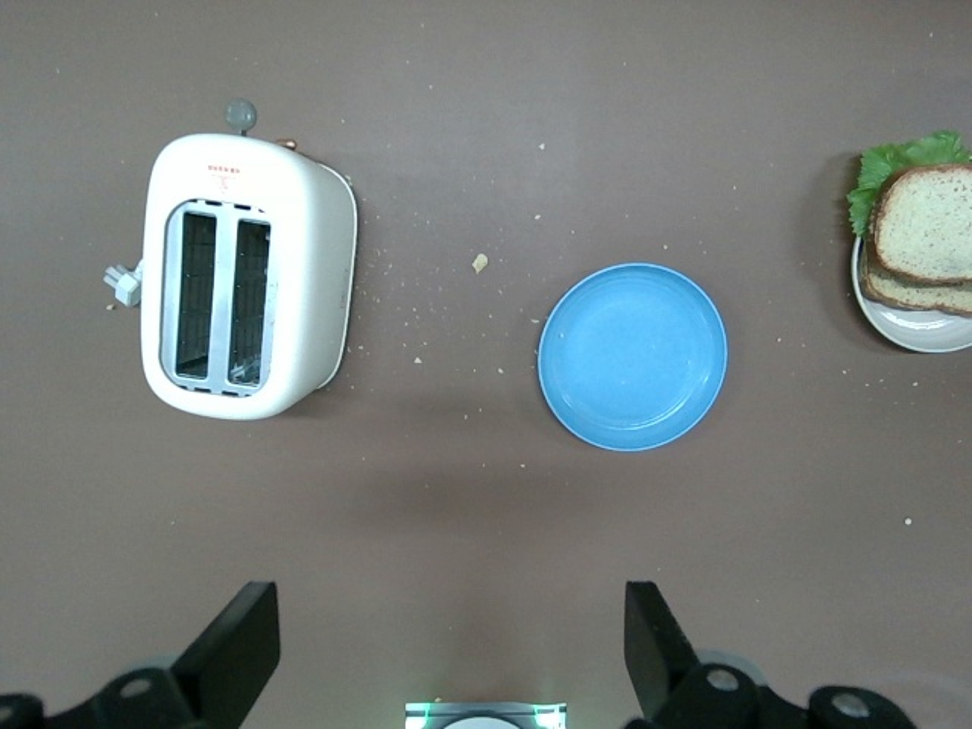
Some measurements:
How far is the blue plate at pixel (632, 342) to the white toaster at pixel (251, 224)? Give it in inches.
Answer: 15.2 in
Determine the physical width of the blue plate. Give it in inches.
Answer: 7.9 in
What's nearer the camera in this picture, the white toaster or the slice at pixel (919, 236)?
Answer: the white toaster
